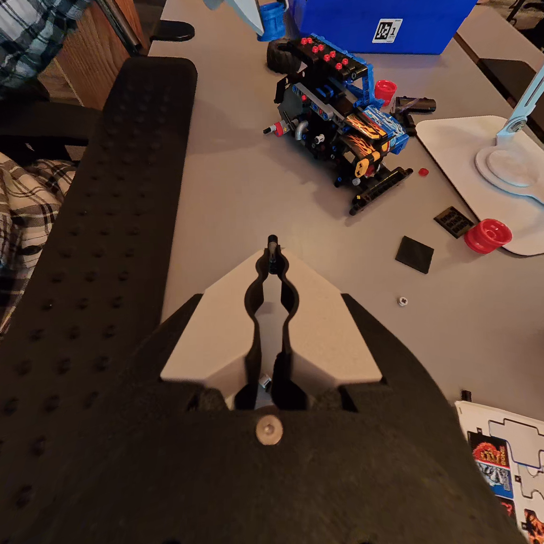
> Of the spot at (221, 410) and the spot at (244, 161), which one is farther from the camera?
The spot at (244, 161).
> Of the spot at (41, 35) and the spot at (284, 281), which one is farther from the camera?
The spot at (41, 35).
> Of the spot at (217, 102) and the spot at (345, 139), which one is farther from the camera?
The spot at (217, 102).
> Looking at this photo, what's the depth of the spot at (192, 160), in metres?
0.269 m.
> What's the distance between the spot at (221, 410) and the spot at (41, 35), in metres?
0.453 m.
> What's the straight distance from the spot at (284, 281) over to the spot at (345, 139), in metres?
0.184 m.
